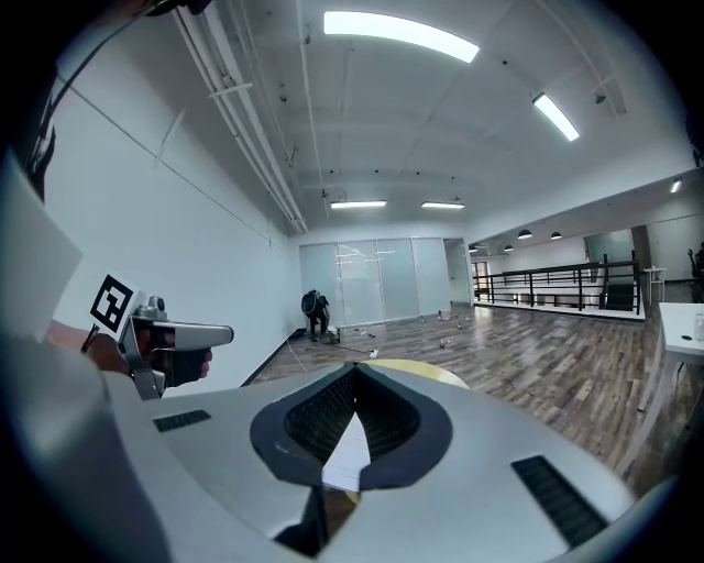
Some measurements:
In this image, the spot at pixel x=496, y=287 is behind the spot at pixel x=316, y=296 by roughly 0.78m.
Looking through the camera, the spot at pixel x=487, y=310 is about 3.90m away.
Seen from the camera, the spot at pixel x=296, y=328 lies at a depth of 4.24m.
The spot at pixel x=349, y=246 sits 4.58m from the camera.
The distance between the lens and the spot at pixel x=238, y=154 is 1.73m.
The camera's distance to the spot at pixel x=380, y=162 comes out to 3.22m.
Going straight from the spot at pixel x=238, y=154 to the spot at pixel x=349, y=246 covers 3.33m.
